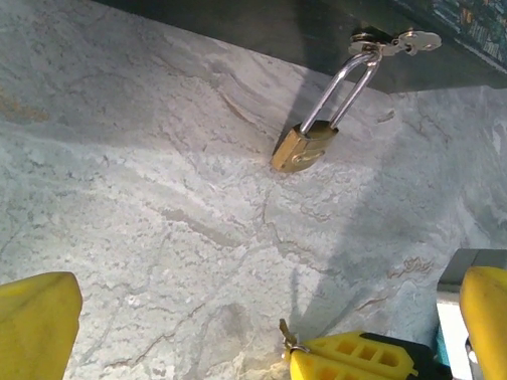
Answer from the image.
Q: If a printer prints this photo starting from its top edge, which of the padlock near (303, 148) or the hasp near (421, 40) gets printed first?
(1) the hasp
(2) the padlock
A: 1
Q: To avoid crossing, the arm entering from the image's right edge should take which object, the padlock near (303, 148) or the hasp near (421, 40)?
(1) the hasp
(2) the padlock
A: 1
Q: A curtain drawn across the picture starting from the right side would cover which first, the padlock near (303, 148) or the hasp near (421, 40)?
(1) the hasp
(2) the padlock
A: 1
